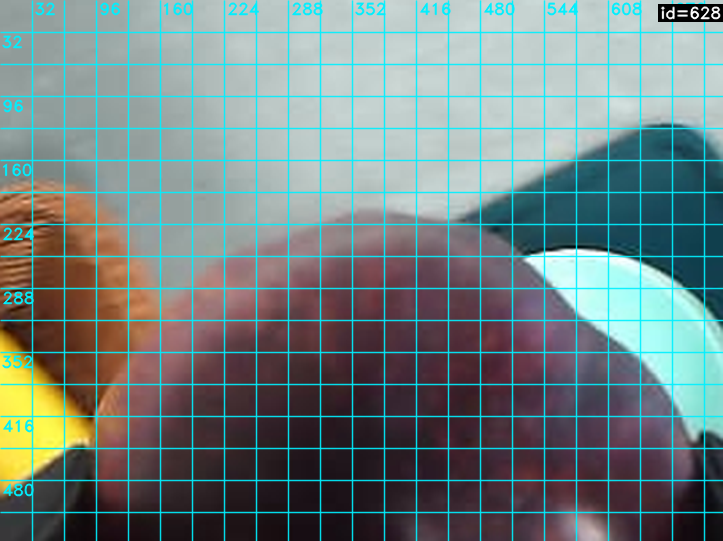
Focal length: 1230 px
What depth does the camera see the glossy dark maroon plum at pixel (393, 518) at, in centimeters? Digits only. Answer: 10.0
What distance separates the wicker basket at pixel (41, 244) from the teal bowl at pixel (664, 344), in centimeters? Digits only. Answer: 25.7
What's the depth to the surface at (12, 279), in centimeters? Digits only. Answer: 50.4
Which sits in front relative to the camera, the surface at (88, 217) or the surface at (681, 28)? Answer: surface at (88, 217)
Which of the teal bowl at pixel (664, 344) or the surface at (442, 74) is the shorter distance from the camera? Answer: teal bowl at pixel (664, 344)
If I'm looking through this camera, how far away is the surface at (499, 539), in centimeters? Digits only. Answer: 10.0
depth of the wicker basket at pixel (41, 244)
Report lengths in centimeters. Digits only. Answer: 49.3
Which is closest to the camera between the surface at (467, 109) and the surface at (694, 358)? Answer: surface at (694, 358)
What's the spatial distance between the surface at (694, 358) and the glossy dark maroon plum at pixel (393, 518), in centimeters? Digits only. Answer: 42.4
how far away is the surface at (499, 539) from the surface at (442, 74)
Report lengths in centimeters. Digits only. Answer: 51.2
